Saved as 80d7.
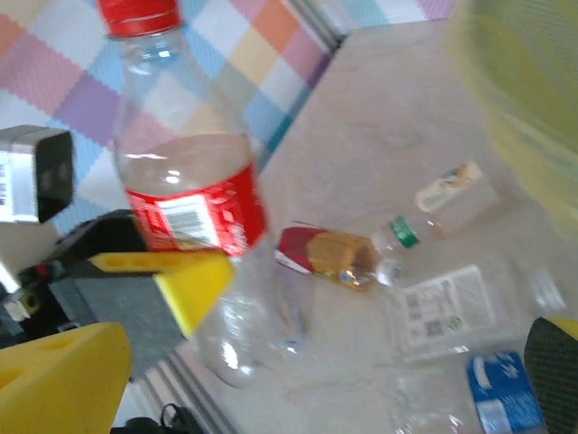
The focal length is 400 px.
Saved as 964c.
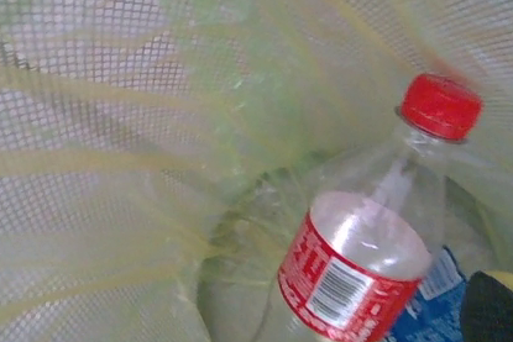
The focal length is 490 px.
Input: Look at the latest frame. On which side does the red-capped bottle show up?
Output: right
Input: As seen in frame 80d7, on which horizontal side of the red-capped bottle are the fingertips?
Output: right
